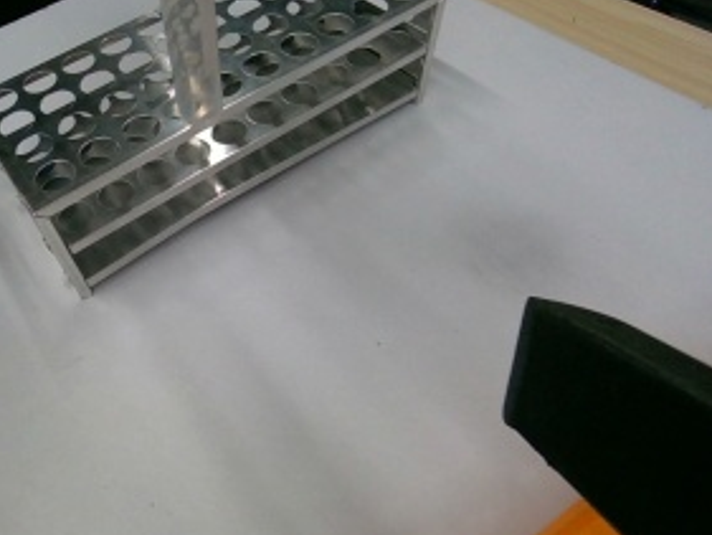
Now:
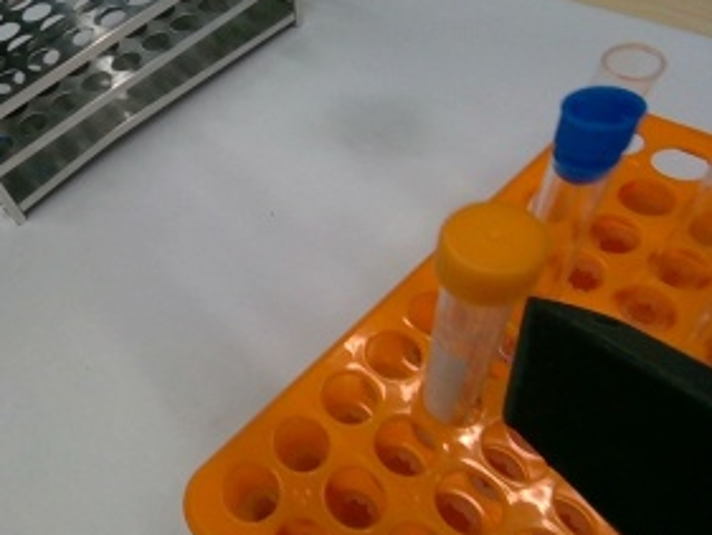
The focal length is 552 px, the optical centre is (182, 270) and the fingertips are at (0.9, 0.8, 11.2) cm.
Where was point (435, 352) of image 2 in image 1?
out of view
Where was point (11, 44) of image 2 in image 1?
[104, 100]
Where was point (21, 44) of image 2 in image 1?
[116, 102]
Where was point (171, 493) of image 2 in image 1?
out of view
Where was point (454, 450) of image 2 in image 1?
out of view
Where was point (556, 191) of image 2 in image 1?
out of view
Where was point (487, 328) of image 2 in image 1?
out of view
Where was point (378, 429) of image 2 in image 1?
out of view
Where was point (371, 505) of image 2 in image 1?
out of view
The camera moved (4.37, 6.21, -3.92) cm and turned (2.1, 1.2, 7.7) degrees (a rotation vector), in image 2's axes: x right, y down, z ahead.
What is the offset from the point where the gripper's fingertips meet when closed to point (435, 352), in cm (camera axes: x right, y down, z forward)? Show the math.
Same point in image 1: out of view, so can't triangulate
Depth ≈ 14.8 cm
Right of the camera = (x - centre x) × depth / focal length = (435 - 182) × 14.8 / 552 = 6.8 cm
Down from the camera = (y - centre y) × depth / focal length = (352 - 270) × 14.8 / 552 = 2.2 cm
Offset = (right, down, depth) - fingertips = (6.8, 2.2, 14.8) - (0.9, 0.8, 11.2) = (5.9, 1.4, 3.6) cm
Is that point where the fingertips would close? no
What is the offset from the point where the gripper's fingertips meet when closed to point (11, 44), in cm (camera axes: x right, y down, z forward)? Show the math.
Same point in image 1: (104, 100)
Lens distortion: small
Without the rotation = (104, 100) rotated by (-2.1, -1.2, -7.7) degrees = (72, 134)
Disparity in y = 134 - 44 = 90 px
Pixels from centre = 134 - 270 = -136 px
Depth = (focal length × move down - pixels from centre × move ahead) / disparity = (552 × 6.21 - (-136) × (-3.92)) / 90 = (3427.92 - 533.12) / 90 = 2894.8 / 90 = 32.2 cm
Right of the camera ≈ -10.1 cm
Down from the camera ≈ -13.3 cm
Offset = (right, down, depth) - fingertips = (-10.1, -13.3, 32.2) - (0.9, 0.8, 11.2) = (-11.0, -14.1, 21.0) cm
Is that point where the fingertips would close? no
